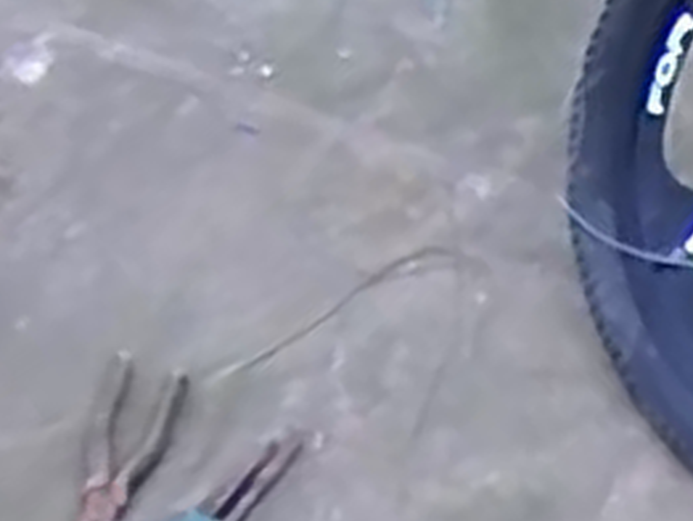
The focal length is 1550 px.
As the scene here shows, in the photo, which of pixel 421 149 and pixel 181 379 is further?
pixel 421 149

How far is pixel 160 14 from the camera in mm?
1370

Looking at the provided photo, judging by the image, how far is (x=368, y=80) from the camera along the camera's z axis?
4.362 feet

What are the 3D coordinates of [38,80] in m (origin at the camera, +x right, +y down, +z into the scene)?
(-0.261, -0.152, 1.312)

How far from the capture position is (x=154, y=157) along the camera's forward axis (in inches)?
50.13

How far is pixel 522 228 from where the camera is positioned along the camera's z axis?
1.249 metres

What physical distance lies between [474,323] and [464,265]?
0.180 ft

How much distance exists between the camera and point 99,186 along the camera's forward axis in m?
1.229

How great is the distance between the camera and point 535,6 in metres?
1.432

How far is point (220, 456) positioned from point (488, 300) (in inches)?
9.68

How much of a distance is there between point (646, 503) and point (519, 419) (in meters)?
0.111

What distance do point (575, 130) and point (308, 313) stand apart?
25.1cm

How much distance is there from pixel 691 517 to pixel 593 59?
0.352 metres

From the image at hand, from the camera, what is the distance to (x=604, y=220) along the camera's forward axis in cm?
118.8

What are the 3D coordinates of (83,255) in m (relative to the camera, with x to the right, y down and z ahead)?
(-0.201, -0.004, 1.190)

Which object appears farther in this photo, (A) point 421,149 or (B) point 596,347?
(A) point 421,149

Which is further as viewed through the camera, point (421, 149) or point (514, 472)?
point (421, 149)

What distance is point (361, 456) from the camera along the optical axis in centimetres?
111.6

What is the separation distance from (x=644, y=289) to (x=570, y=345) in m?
0.070

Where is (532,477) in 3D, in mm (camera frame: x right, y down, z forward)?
(137, 158, 1133)

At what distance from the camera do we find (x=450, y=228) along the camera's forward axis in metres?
1.253
